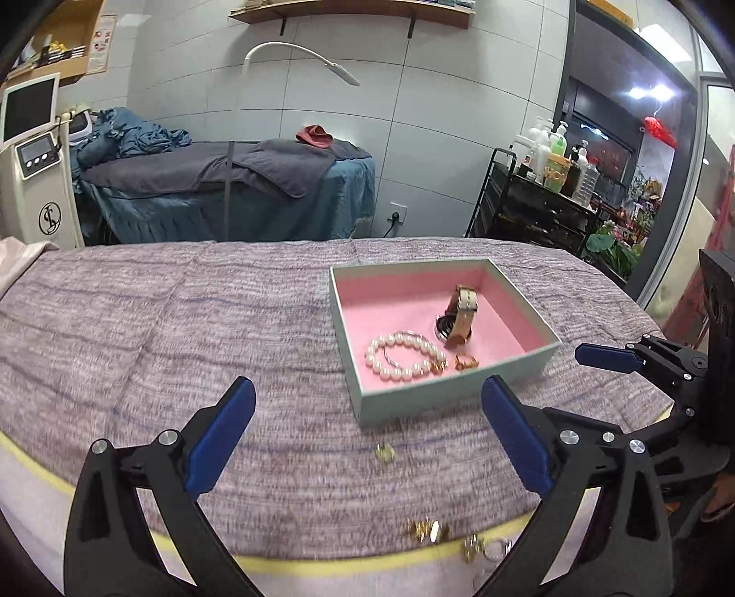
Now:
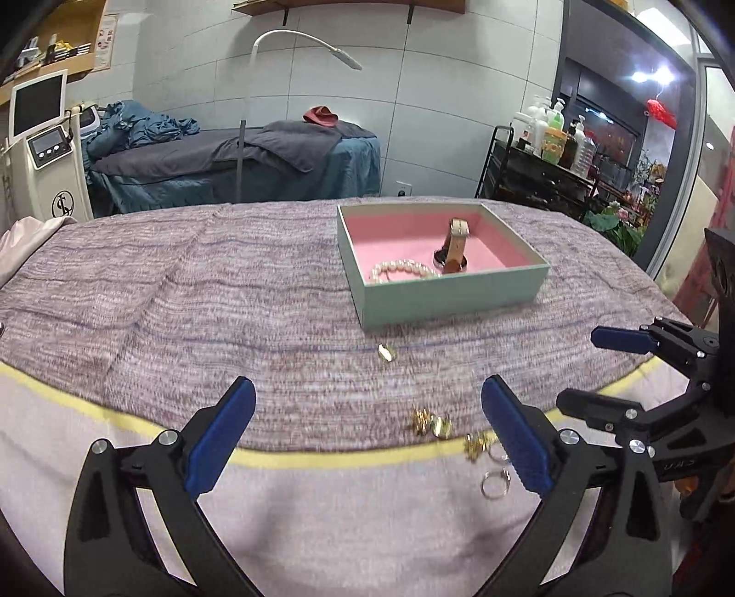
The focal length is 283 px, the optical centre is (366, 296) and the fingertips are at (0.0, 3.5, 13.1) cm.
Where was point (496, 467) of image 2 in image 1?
[490, 564]
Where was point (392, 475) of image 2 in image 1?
[389, 580]
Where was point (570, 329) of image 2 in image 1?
[574, 405]
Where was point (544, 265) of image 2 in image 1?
[556, 343]
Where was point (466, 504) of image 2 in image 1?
out of view
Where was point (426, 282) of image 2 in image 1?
[431, 384]
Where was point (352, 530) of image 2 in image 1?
out of view
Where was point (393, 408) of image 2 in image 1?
[391, 516]
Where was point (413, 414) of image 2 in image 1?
[411, 522]
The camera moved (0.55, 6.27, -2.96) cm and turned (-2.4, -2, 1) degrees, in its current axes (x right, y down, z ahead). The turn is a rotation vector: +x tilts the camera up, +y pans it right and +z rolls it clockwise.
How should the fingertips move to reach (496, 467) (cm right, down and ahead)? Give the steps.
Match in image 1: (490, 564)
Lens distortion: too large to triangulate
Depth by eye ≈ 14.2 cm
Right of the camera ≈ 8.2 cm
Down from the camera ≈ 10.9 cm
Offset = (right, down, depth) - fingertips = (8.2, 10.9, 14.2) - (0.0, 3.5, 13.1) = (8.2, 7.4, 1.1) cm
Is that point where the fingertips would close? no
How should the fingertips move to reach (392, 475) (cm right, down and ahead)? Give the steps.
Match in image 1: (389, 580)
Lens distortion: too large to triangulate
Depth by eye ≈ 14.2 cm
Right of the camera ≈ 1.5 cm
Down from the camera ≈ 10.6 cm
Offset = (right, down, depth) - fingertips = (1.5, 10.6, 14.2) - (0.0, 3.5, 13.1) = (1.5, 7.1, 1.1) cm
Is that point where the fingertips would close? no
